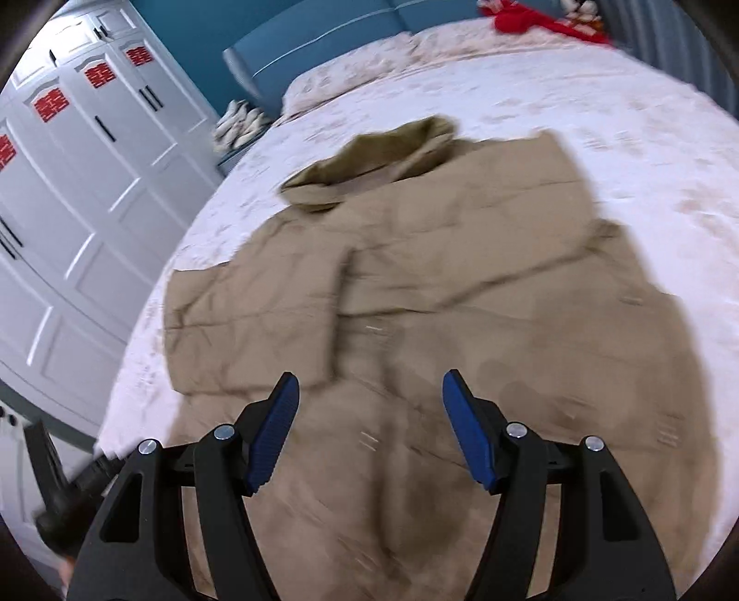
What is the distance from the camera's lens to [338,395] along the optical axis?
18.4 centimetres

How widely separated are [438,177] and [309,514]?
0.301 meters

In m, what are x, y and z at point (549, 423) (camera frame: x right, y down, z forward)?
(0.097, 0.066, 0.120)

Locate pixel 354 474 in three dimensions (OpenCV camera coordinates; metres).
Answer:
(-0.009, 0.104, 0.148)

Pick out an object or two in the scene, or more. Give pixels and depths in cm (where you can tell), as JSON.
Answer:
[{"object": "wardrobe doors", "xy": [69, 208]}, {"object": "coat", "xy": [462, 301], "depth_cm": 19.0}, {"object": "folded sleeve", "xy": [259, 319]}]

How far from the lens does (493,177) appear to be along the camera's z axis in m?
0.225

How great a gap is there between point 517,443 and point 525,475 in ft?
0.042

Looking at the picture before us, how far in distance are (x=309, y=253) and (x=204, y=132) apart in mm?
1902

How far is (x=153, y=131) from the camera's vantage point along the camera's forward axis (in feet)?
3.474

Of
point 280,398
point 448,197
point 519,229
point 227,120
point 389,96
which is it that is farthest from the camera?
point 227,120

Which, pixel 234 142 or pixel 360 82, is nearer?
pixel 360 82

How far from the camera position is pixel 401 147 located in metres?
0.341

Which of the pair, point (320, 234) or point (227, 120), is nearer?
point (320, 234)

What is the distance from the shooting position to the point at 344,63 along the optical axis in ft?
2.991

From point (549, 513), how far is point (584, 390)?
0.070 meters

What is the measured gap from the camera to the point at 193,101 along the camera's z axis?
1325 millimetres

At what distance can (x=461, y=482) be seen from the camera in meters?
0.126

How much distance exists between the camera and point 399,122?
0.509m
